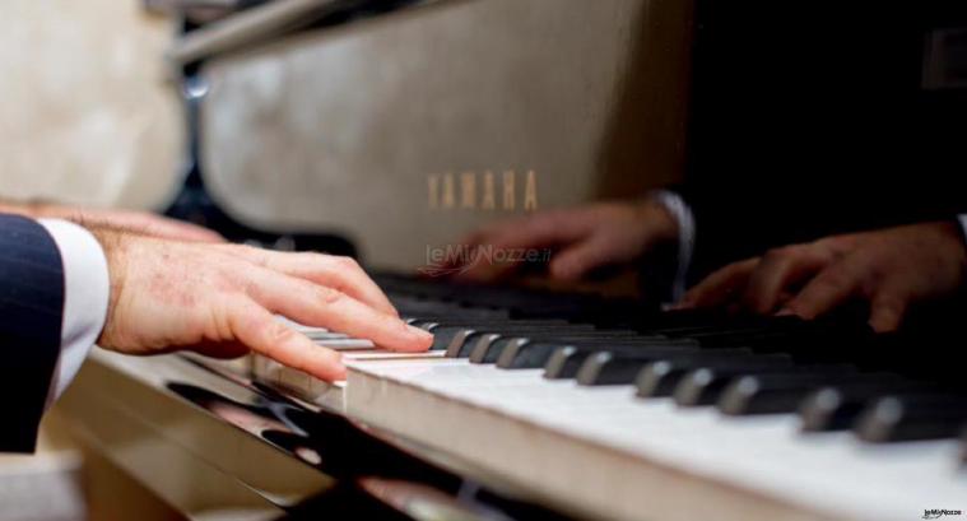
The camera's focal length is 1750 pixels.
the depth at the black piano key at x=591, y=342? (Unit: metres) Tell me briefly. Around 0.836 meters.
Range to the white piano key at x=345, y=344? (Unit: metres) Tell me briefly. Approximately 0.930 meters.
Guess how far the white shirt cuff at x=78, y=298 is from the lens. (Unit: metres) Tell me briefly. Its depth is about 0.942 meters.
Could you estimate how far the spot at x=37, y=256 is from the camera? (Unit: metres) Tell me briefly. It's 0.934 meters away.
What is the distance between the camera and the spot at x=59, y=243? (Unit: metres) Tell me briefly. I'd say 0.944 meters.
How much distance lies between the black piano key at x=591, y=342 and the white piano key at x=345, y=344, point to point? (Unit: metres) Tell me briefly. Somewhere around 0.156 meters.
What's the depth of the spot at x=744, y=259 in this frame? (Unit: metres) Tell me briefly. Close to 0.913 meters.
